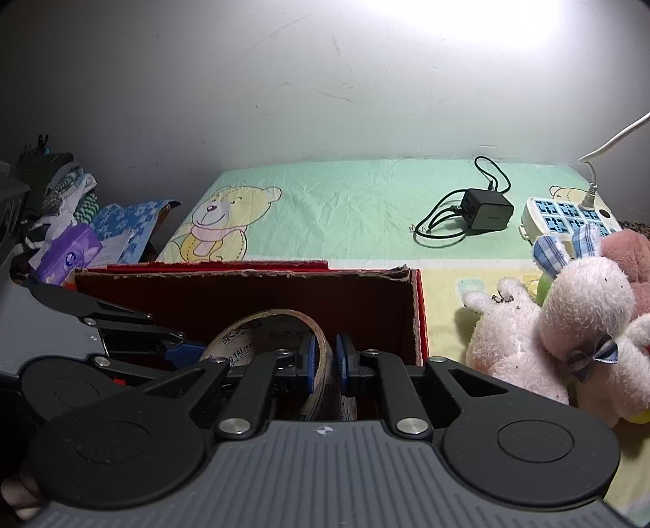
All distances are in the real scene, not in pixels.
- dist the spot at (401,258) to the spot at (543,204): 23.2 centimetres
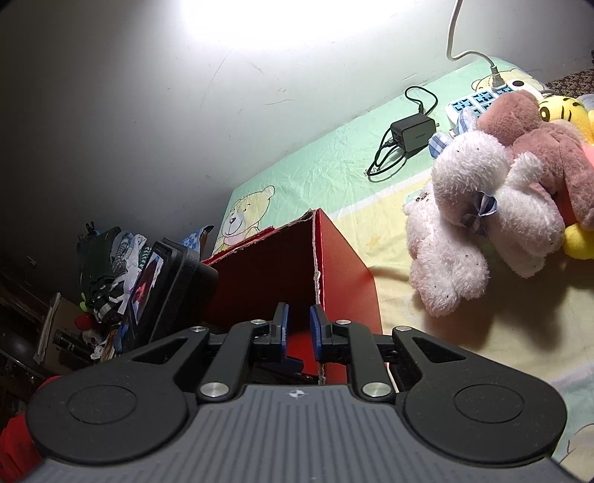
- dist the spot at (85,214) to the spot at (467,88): 123.3 centimetres
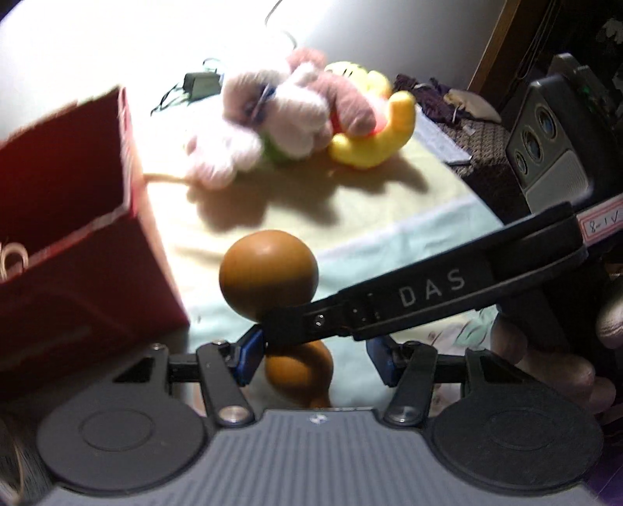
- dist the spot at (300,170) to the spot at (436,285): 29.3 centimetres
